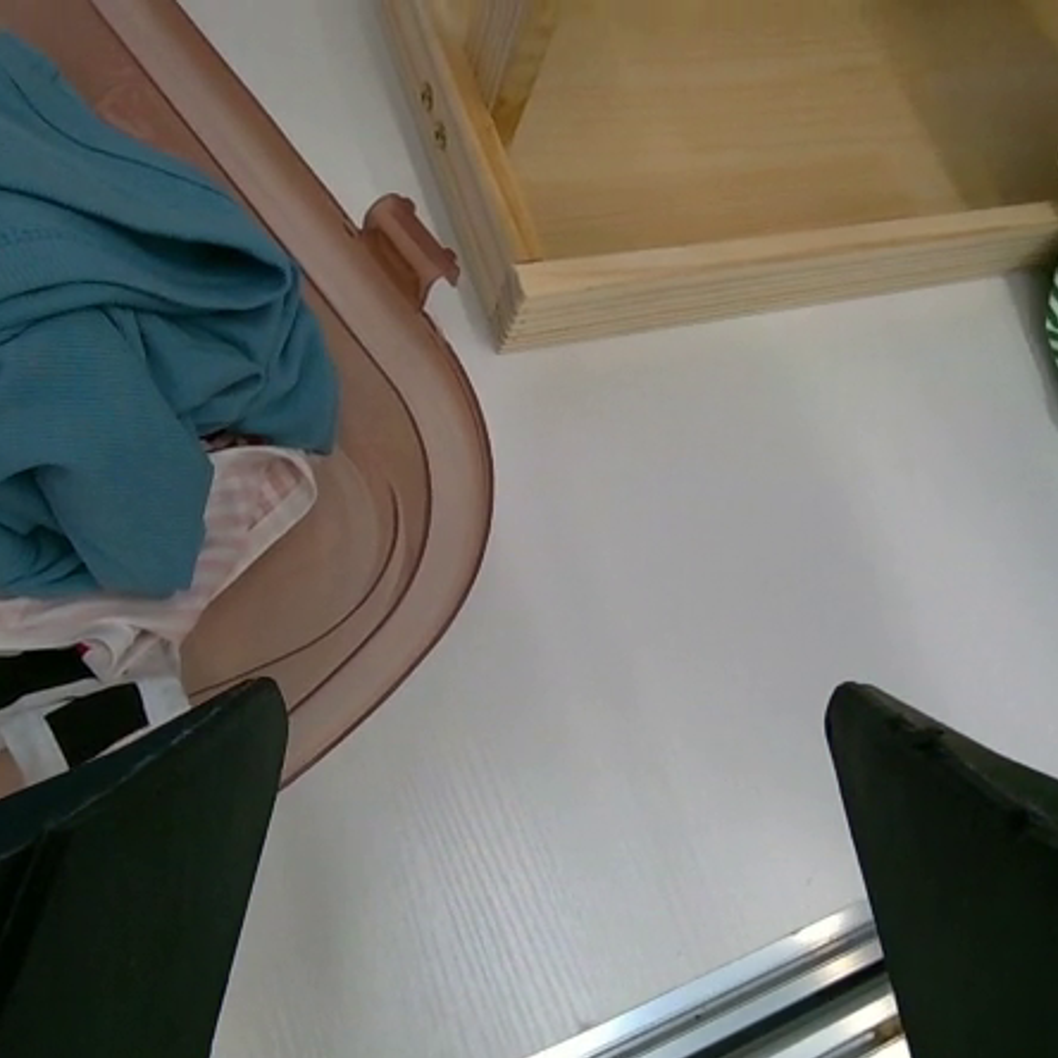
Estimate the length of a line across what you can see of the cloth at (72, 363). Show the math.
Actual size ≈ 17.1 cm
Edge pixels: (72, 91), (72, 592)
Apparent size = 592 − 91 = 501 px
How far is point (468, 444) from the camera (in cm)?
32.1
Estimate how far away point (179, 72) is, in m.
0.341
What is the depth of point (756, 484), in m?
0.476
